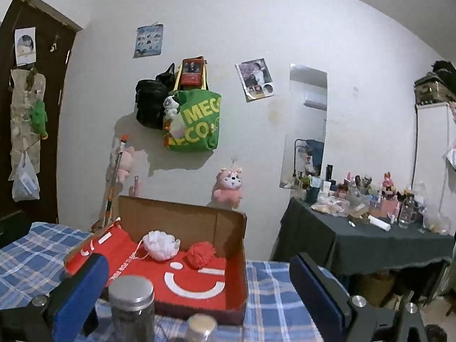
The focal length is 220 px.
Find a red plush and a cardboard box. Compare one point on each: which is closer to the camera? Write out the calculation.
Red plush: pixel (200, 252), depth: about 52.2 cm
Cardboard box: pixel (190, 223), depth: about 57.9 cm
Depths: 52.2 < 57.9
Closer: red plush
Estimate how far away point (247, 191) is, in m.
1.43
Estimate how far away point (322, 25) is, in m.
1.13
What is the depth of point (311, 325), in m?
0.32
